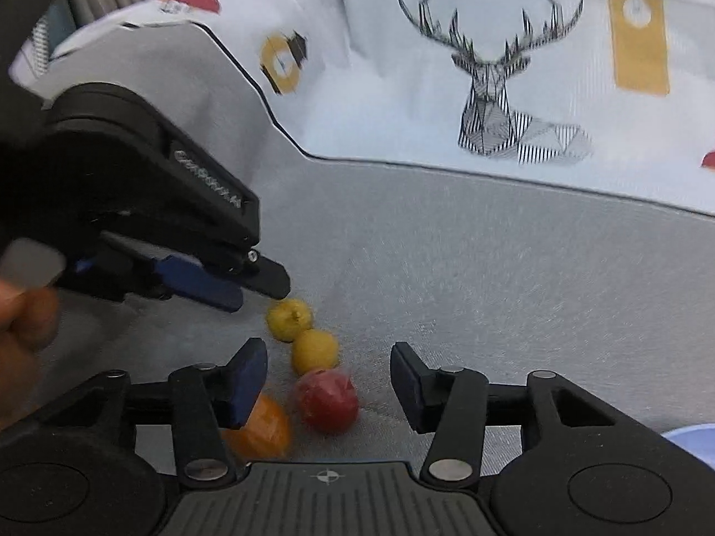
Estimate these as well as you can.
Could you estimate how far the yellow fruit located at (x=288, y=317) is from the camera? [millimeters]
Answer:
Around 238 millimeters.
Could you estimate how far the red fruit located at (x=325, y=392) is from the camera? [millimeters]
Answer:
Around 197 millimeters.
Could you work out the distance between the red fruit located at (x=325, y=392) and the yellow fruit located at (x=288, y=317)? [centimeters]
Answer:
Around 6 centimeters.
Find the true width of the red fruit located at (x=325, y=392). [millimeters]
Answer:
Around 29 millimeters.
